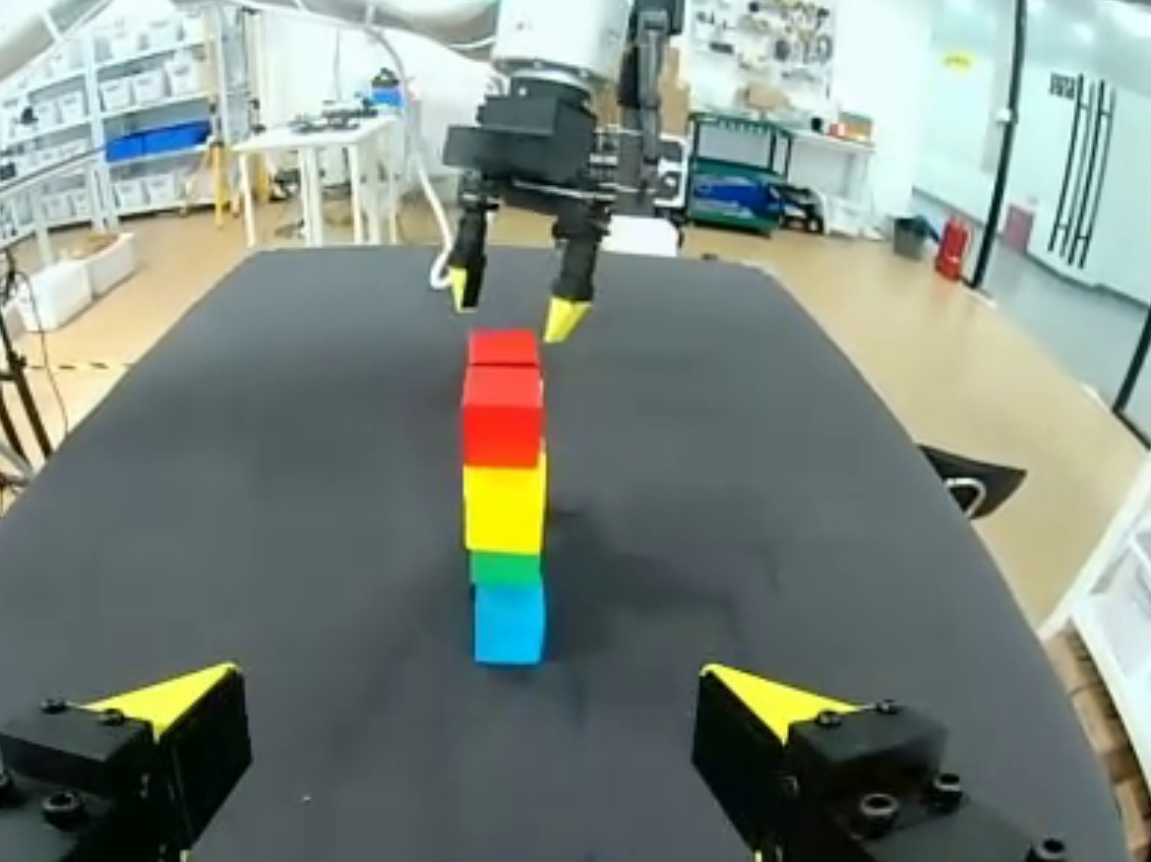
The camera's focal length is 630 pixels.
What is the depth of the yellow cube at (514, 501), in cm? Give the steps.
True span: about 3.1 cm
Edge pixels: (464, 501), (544, 501)
Span in the image = 544 - 464 = 80 px
Depth = focal length * true span / span in the image = 630 * 3.1 / 80 = 24.4 cm
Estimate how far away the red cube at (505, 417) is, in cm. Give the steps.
True span: about 3.0 cm
Edge pixels: (461, 417), (541, 417)
Span in the image = 541 - 461 = 80 px
Depth = focal length * true span / span in the image = 630 * 3.0 / 80 = 23.6 cm
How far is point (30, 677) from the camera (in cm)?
24.0
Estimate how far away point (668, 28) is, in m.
2.017
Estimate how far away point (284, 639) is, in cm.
28.1
